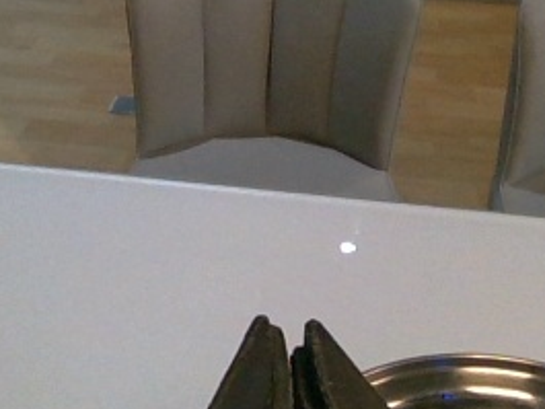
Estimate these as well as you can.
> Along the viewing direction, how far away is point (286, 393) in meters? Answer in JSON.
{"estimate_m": 0.09}
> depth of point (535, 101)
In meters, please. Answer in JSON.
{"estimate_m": 1.36}
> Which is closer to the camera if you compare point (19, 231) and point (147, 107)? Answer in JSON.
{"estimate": "point (19, 231)"}
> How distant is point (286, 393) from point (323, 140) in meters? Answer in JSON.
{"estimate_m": 1.45}
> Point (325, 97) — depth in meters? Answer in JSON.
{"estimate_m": 1.49}
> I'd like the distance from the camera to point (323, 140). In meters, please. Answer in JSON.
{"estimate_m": 1.53}
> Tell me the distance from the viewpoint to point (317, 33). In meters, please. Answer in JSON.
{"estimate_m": 1.44}
